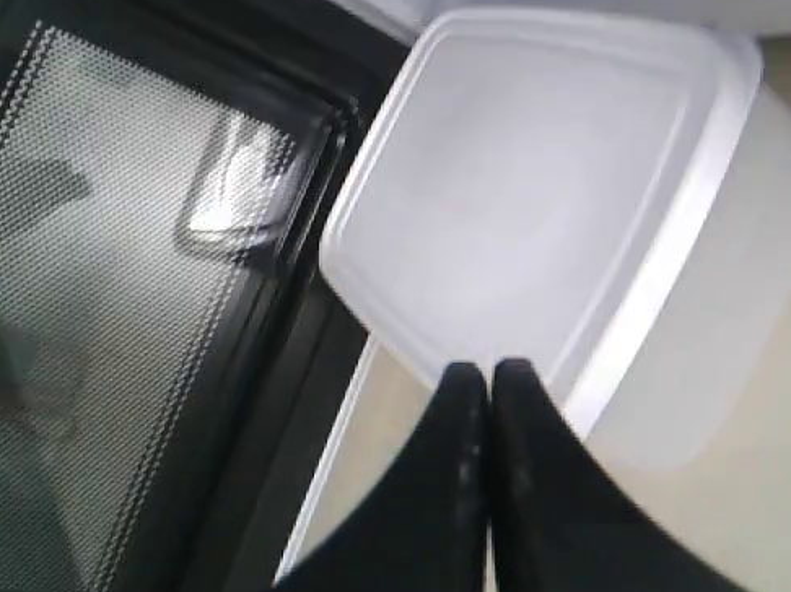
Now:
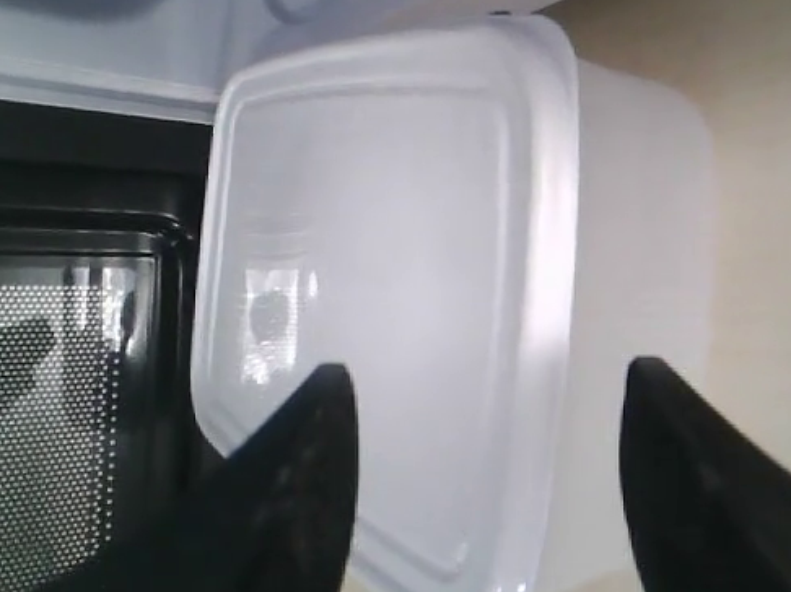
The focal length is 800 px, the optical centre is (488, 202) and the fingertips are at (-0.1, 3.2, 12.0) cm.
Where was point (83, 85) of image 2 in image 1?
out of view
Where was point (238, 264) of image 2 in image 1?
[400, 152]
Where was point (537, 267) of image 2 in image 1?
[673, 216]
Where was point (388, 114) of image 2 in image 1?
[583, 73]
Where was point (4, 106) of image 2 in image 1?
out of view
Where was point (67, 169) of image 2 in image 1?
[289, 31]
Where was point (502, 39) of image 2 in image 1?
[707, 44]
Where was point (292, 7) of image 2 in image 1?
out of view
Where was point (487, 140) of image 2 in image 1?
[667, 108]
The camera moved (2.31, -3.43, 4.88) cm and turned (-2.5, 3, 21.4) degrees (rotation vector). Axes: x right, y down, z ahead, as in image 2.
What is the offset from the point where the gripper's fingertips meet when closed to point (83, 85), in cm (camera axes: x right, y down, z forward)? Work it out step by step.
Match in image 1: out of view, so can't triangulate
Estimated depth ~ 27.9 cm
Right of the camera = (x - centre x) * depth / focal length = (83 - 488) * 27.9 / 800 = -14.1 cm
Down from the camera = (y - centre y) * depth / focal length = (85 - 202) * 27.9 / 800 = -4.1 cm
From the fingertips = (right, down, depth) - fingertips = (-14.1, -4.1, 27.9) - (-0.1, 3.2, 12.0) = (-14.0, -7.3, 15.9) cm
Between the fingers? no
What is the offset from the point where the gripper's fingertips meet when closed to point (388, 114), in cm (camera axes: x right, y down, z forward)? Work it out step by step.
Match in image 1: (583, 73)
Lens distortion: small
Corrected for the turn = (583, 73) rotated by (2.5, -3, -21.4) degrees = (482, 20)
Disparity in x = 482 - 388 = 94 px
Pixels from centre = 482 - 488 = -6 px
Depth = (focal length * move right - pixels from centre * move ahead) / disparity = (800 * 2.31 - (-6) * 4.88) / 94 = (1848 - (-29.28)) / 94 = 1877.28 / 94 = 20.0 cm
Right of the camera = (x - centre x) * depth / focal length = (388 - 488) * 20.0 / 800 = -2.5 cm
Down from the camera = (y - centre y) * depth / focal length = (114 - 202) * 20.0 / 800 = -2.2 cm
From the fingertips = (right, down, depth) - fingertips = (-2.5, -2.2, 20.0) - (-0.1, 3.2, 12.0) = (-2.4, -5.4, 8.0) cm
Between the fingers? no
